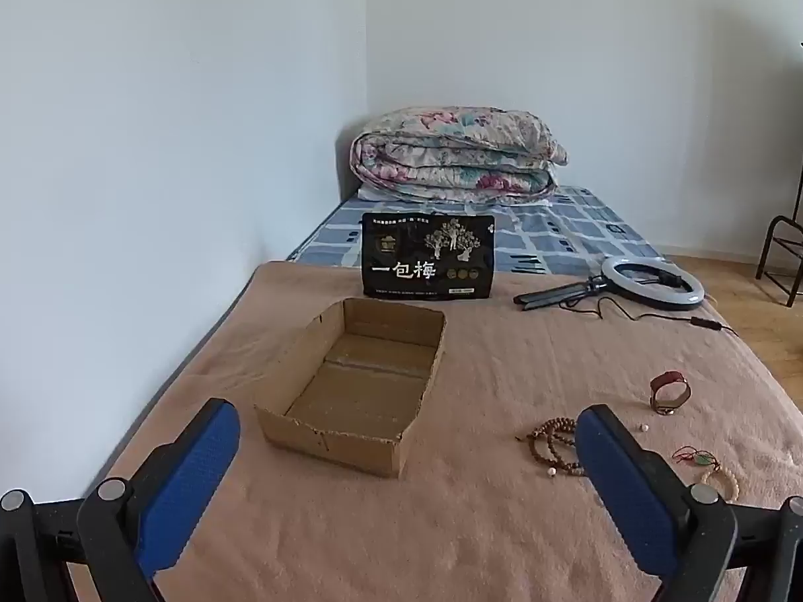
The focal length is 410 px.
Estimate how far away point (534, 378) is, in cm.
52.7
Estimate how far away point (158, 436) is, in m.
0.408
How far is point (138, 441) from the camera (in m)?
0.396
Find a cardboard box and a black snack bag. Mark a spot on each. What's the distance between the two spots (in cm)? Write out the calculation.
Cardboard box: pixel (344, 392), depth: about 50.0 cm
Black snack bag: pixel (414, 255), depth: about 70.5 cm
Gap across the image: about 21.0 cm
Depth gap = 70.5 - 50.0 = 20.5 cm
Straight-line distance = sqrt(gap across the image^2 + depth gap^2) = sqrt(21.0^2 + 20.5^2) = 29.3 cm
